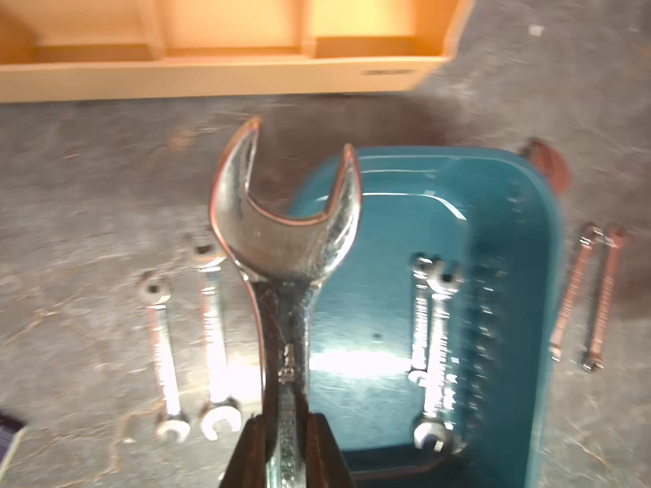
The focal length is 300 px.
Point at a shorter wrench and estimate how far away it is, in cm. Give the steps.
Location: (222, 408)
Edges: (211, 244), (221, 421)
Size in pixels = √((221 - 211)² + (421 - 244)²) = 177 px
Physical size ≈ 12.7 cm
Depth = focal length × physical size / size in pixels = 300 × 12.7 / 177 = 21.5 cm
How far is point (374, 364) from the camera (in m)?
0.237
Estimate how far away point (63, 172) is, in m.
0.201
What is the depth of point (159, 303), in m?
0.218
